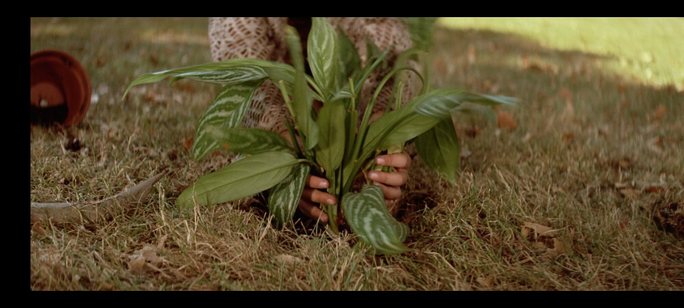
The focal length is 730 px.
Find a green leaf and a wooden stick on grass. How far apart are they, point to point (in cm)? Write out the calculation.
Green leaf: at (209, 68), depth ≈ 109.2 cm
Wooden stick on grass: at (94, 207), depth ≈ 117.2 cm
Offset across the image ≈ 29.4 cm
Depth offset = 117.2 - 109.2 = 8.0 cm
Total distance = √(offset across the image² + depth offset²) = √(29.4² + 8.0²) = 30.5 cm
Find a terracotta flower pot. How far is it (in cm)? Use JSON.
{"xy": [58, 89], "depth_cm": 155.7}
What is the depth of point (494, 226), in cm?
121.3
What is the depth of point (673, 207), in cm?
128.6
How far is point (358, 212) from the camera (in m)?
1.042
